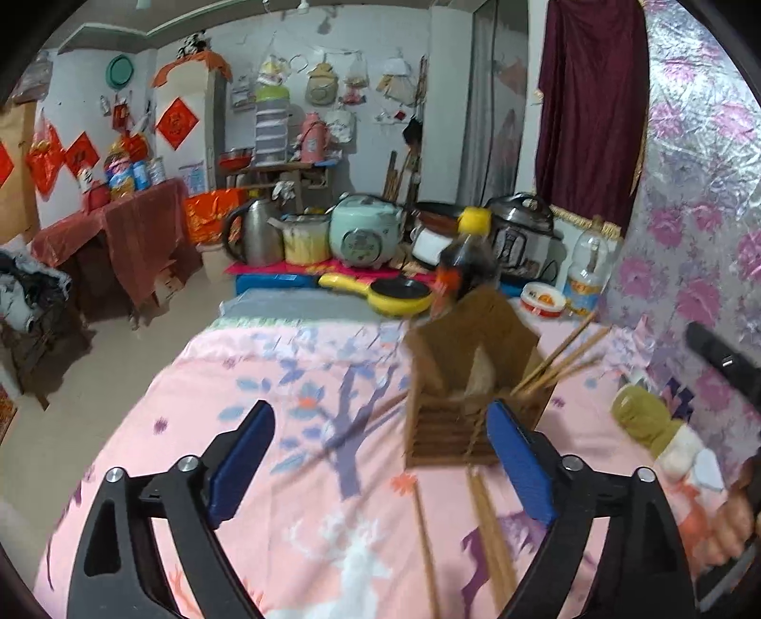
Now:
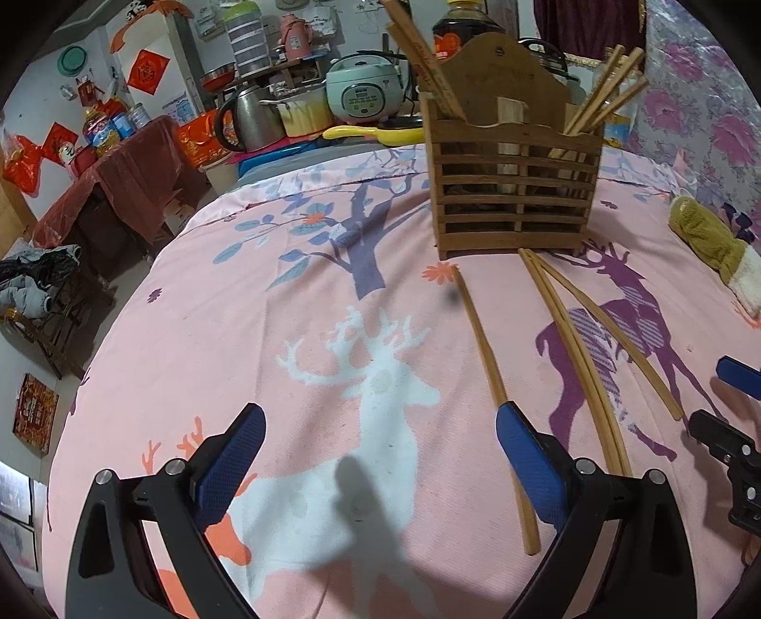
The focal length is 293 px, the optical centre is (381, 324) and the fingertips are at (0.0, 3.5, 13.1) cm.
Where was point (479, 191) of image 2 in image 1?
[445, 423]
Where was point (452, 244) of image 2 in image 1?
[416, 457]
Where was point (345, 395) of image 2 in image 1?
[331, 565]
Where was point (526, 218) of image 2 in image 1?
[478, 442]
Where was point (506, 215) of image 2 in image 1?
[463, 439]
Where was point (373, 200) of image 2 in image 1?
[358, 393]
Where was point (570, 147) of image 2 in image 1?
[523, 400]
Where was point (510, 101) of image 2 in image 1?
[483, 363]
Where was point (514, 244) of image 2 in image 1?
[465, 459]
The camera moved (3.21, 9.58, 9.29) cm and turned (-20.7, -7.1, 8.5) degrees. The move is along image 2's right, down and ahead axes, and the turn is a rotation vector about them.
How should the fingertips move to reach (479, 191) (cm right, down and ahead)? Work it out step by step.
In image 1: (445, 423)
Lens distortion: too large to triangulate
Depth by eye ≈ 20.2 cm
Right of the camera ≈ 7.6 cm
Down from the camera ≈ -10.3 cm
From the fingertips = (right, down, depth) − fingertips = (7.6, -10.3, 20.2) − (0.0, 3.5, 13.1) = (7.6, -13.8, 7.1) cm
Between the fingers? no
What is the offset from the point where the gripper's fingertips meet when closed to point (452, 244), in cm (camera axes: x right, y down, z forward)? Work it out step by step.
In image 1: (416, 457)
Lens distortion: too large to triangulate
Depth by eye ≈ 23.2 cm
Right of the camera ≈ 5.8 cm
Down from the camera ≈ -6.6 cm
From the fingertips = (right, down, depth) − fingertips = (5.8, -6.6, 23.2) − (0.0, 3.5, 13.1) = (5.8, -10.1, 10.1) cm
Between the fingers? no
